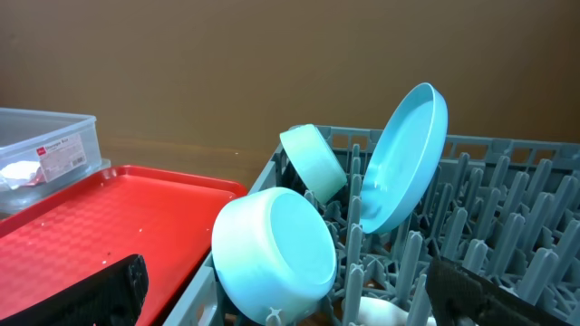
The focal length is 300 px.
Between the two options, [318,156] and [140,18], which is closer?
[318,156]

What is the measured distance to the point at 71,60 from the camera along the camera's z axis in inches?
27.49

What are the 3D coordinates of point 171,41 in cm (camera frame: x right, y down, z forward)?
(-24.5, -25.7, 62.0)

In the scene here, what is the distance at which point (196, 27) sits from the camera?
0.60m

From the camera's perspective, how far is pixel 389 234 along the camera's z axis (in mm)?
383

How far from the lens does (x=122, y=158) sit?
63.8 centimetres

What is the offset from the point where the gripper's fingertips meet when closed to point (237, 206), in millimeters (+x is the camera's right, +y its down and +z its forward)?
(-39, 0, 141)

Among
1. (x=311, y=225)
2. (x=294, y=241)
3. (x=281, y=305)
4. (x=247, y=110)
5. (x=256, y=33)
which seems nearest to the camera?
(x=281, y=305)

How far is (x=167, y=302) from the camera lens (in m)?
0.29

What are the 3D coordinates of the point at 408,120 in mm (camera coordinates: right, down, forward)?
(161, -55, 390)

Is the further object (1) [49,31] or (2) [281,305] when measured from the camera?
(1) [49,31]

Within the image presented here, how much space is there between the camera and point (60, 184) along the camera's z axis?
1.628ft

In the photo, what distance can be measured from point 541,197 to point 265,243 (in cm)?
33.4

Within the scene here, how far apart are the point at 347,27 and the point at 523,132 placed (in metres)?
0.37

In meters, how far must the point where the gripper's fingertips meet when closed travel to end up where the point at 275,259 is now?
0.11

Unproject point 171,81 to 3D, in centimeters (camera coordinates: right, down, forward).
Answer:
(-25.9, -18.1, 65.8)

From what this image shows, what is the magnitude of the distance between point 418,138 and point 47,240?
1.629 feet

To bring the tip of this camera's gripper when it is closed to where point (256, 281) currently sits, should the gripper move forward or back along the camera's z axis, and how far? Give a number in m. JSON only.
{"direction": "forward", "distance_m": 0.108}

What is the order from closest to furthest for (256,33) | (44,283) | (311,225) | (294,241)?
(294,241)
(311,225)
(44,283)
(256,33)

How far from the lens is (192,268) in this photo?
33.9cm

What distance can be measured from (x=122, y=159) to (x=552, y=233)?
74.2cm

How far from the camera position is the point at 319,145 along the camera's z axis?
376 millimetres

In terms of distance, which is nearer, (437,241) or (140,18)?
(437,241)

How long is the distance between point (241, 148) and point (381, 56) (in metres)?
0.35

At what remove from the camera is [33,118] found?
1.925 feet

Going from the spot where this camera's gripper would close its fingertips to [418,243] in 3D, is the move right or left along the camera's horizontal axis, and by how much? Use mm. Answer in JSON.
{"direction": "right", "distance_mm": 120}

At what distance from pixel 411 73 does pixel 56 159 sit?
0.63 m
